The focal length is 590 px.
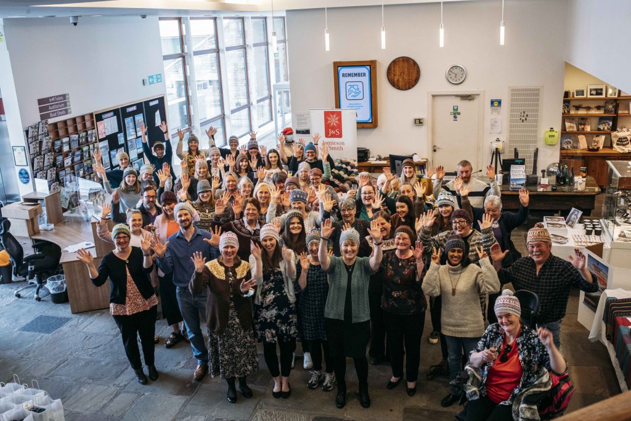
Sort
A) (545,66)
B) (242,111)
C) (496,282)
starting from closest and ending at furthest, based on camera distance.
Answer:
1. (496,282)
2. (545,66)
3. (242,111)

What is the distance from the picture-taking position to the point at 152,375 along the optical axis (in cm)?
562

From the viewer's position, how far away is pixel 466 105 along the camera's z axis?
11305 mm

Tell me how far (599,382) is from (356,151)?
21.8 ft

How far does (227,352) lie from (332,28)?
8215 mm

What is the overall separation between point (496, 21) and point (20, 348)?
9181 mm

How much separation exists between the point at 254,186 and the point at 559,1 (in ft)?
21.3

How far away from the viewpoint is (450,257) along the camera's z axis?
4.62 meters

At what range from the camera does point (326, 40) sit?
32.3 ft

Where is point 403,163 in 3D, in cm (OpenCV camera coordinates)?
(105, -56, 702)

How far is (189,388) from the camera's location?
5.44m

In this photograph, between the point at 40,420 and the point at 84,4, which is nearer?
the point at 40,420

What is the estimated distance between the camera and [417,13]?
11.0 m

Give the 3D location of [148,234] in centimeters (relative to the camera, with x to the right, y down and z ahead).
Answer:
(-148, 21, 525)

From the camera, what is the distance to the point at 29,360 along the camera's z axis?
6121 mm

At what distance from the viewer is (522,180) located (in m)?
9.56

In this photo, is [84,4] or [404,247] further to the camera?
[84,4]

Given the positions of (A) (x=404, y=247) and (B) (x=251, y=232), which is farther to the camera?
(B) (x=251, y=232)

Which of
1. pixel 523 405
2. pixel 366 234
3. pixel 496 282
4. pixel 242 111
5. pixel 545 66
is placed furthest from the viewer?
pixel 242 111

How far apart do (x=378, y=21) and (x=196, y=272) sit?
26.3ft

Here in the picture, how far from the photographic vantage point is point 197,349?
5.58m

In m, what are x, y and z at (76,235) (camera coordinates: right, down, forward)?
(-3.16, 0.33, 7.85)

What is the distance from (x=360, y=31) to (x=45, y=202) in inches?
258
